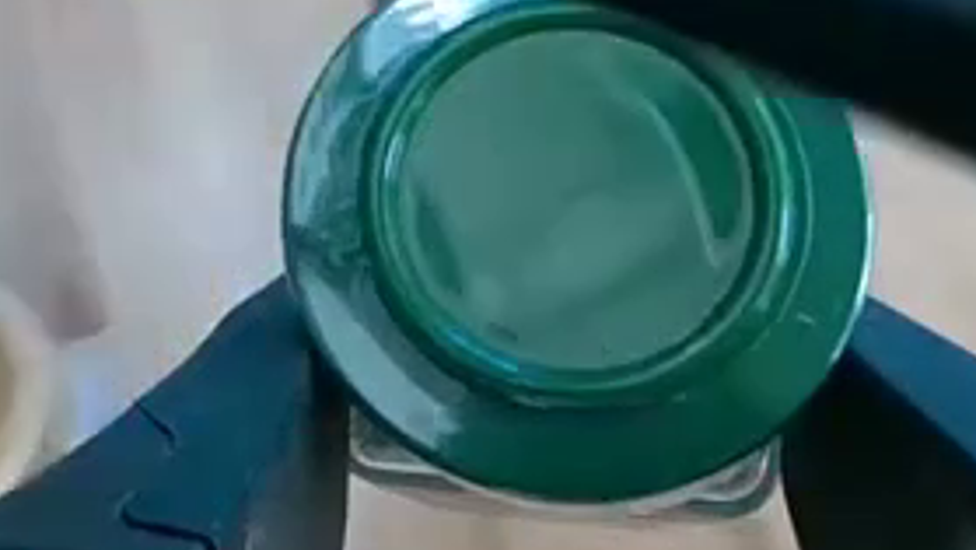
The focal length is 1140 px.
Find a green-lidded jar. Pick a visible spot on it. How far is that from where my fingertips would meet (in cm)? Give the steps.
Where the fingertips would meet: pixel (563, 310), depth ~ 10.9 cm
Green-lidded jar: pixel (578, 201), depth ~ 8.1 cm
Ahead = object depth - fingertip depth = 8.1 - 10.9 = -2.8 cm
Right of the fingertips ~ -0.2 cm
Down from the fingertips ~ -1.2 cm
Straight-line distance = sqrt(ahead**2 + right**2 + down**2) = sqrt((-2.8)**2 + (-0.2)**2 + (-1.2)**2) = 3.1 cm
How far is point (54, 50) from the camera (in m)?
0.389
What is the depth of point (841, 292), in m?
0.080
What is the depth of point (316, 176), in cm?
8.6
